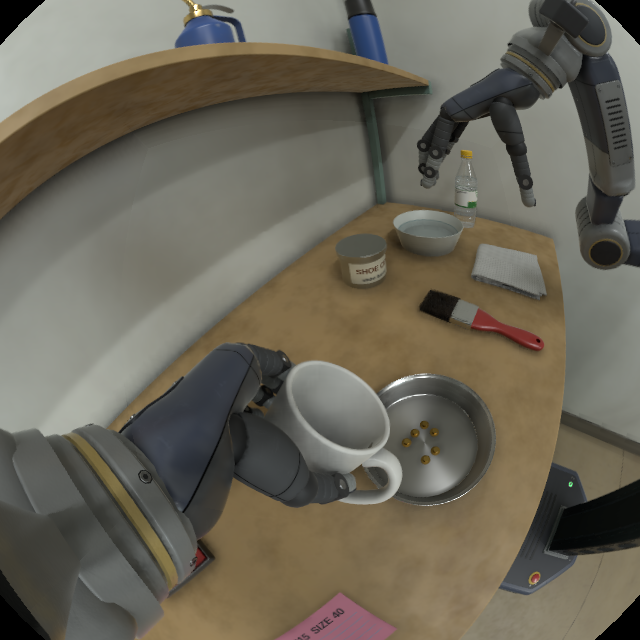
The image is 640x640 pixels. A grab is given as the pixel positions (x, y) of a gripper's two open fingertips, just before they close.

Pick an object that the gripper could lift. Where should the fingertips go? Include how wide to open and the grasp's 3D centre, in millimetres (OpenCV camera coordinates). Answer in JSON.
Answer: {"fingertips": [[465, 337], [475, 302]], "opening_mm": 89, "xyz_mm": [246, -1, 365]}

